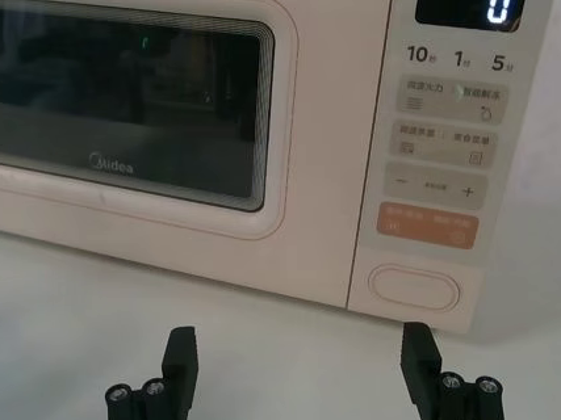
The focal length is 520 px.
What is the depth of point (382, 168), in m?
0.31
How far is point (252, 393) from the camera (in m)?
0.30
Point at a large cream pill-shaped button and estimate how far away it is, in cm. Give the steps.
Pixel: (405, 286)
Opposite edges: (369, 280), (458, 296)
Size in the image = √((458 - 369)² + (296 - 280)²) = 90 px
Real size ≈ 5.7 cm
Depth = focal length × real size / size in the image = 520 × 5.7 / 90 = 32.9 cm
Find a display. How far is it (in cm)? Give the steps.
Pixel: (469, 4)
Opposite edges: (418, 0), (521, 8)
Size in the image = √((521 - 418)² + (8 - 0)²) = 103 px
Real size ≈ 5.2 cm
Depth = focal length × real size / size in the image = 520 × 5.2 / 103 = 26.3 cm
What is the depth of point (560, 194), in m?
0.64
